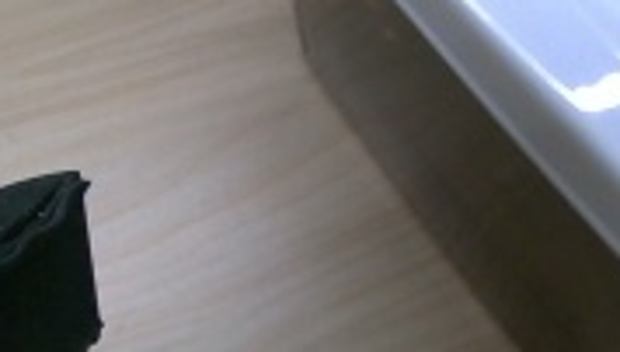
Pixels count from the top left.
Prompt: Compute the depth difference, the point at <172, 273> minus the point at <614, 217>. Report lengths in inches.
Response: 5.0

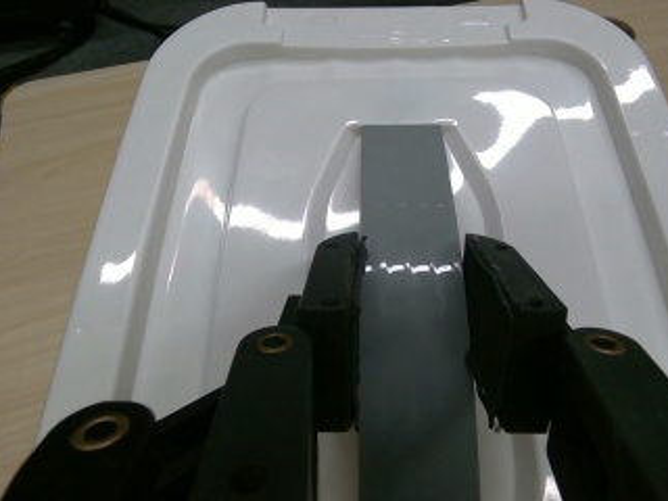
Prompt: Compute the depth difference, the point at <539, 170> minus the point at <608, 316>. Report lengths in inches.
Response: 1.1

